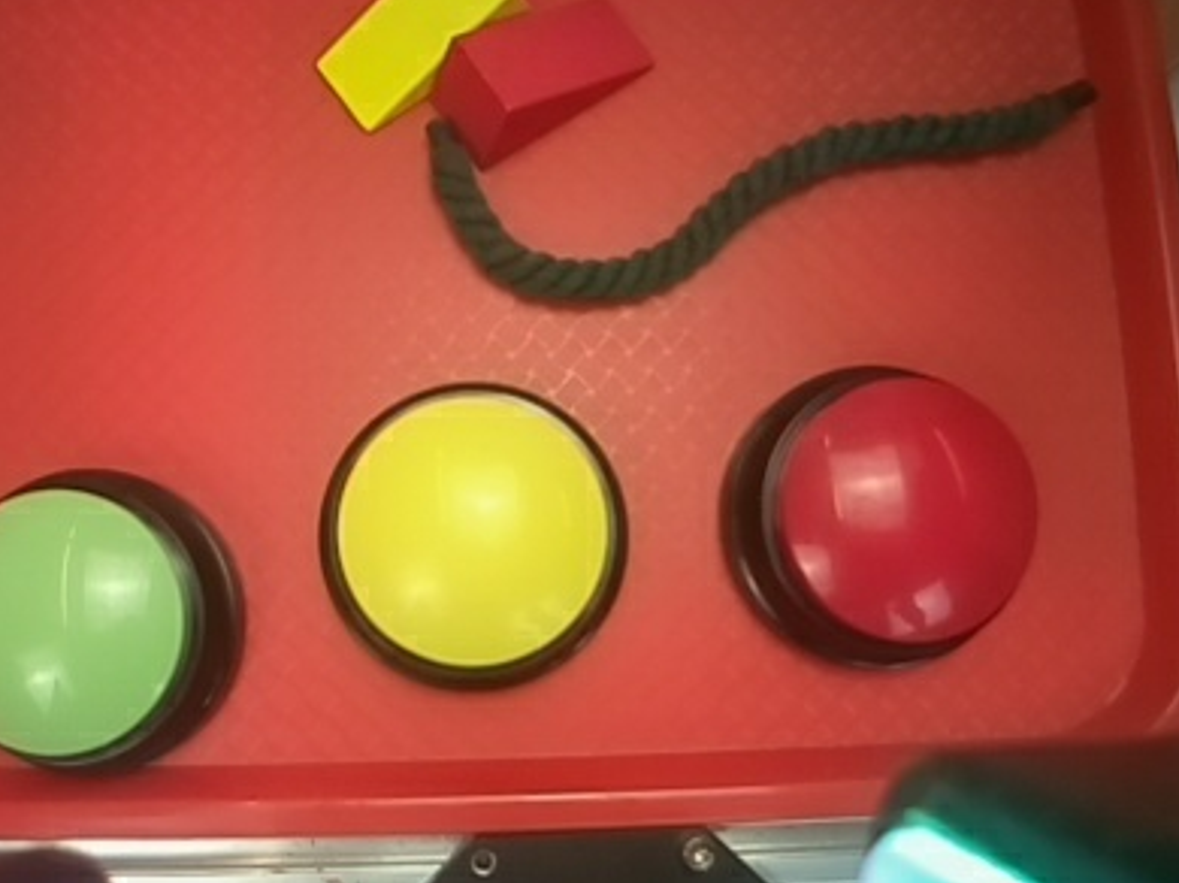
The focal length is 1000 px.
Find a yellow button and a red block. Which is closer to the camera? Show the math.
Yellow button: at (470, 530), depth: about 25.9 cm
Red block: at (539, 74), depth: about 29.1 cm
Compare the depths: 25.9 < 29.1
Answer: yellow button
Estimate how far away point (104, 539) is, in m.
0.253
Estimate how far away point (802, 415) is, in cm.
27.4
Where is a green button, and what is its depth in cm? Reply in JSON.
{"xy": [64, 627], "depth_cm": 25.0}
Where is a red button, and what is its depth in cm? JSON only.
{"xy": [902, 506], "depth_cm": 26.4}
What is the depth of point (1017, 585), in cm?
27.1
